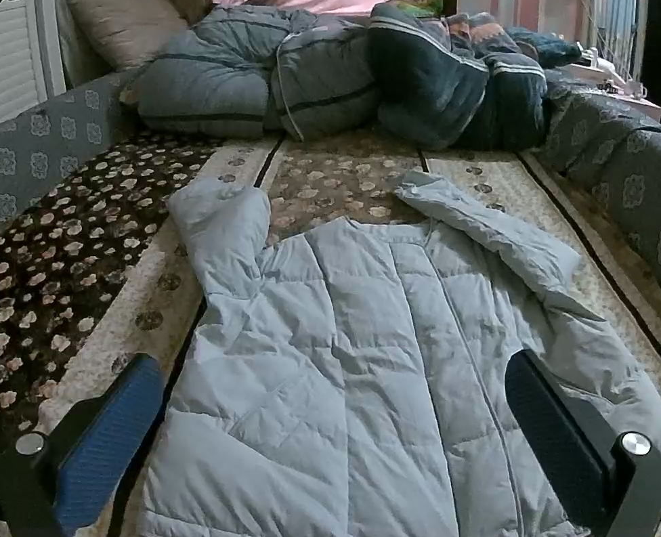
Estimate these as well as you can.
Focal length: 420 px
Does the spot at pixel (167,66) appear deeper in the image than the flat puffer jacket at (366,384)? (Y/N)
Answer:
Y
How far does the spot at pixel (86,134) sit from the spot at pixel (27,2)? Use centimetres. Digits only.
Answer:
61.0
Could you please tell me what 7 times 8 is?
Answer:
56
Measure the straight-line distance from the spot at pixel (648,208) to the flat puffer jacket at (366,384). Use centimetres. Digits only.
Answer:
67.2
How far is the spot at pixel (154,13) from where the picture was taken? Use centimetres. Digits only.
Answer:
160.4
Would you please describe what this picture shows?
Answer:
A pale grey puffer jacket is spread out on a patterned cover between two gripper fingers, with bulky dark bedding or clothing piled behind it.
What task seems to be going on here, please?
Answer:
Probably folding a jacket
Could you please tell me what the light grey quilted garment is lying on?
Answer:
A patterned bedspread
